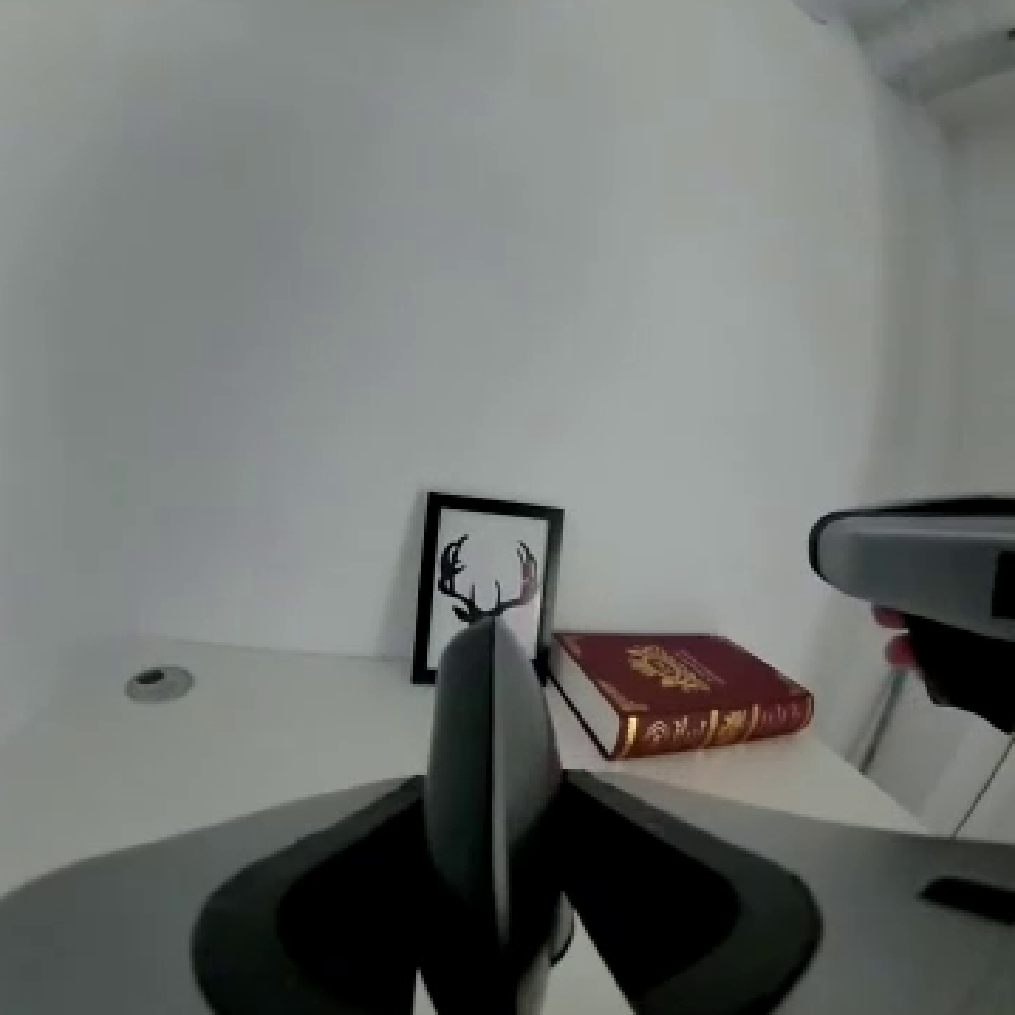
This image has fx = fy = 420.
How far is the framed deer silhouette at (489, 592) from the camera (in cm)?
46.0
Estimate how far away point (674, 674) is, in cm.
42.7
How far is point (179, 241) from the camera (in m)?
0.322
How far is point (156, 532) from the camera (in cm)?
39.7
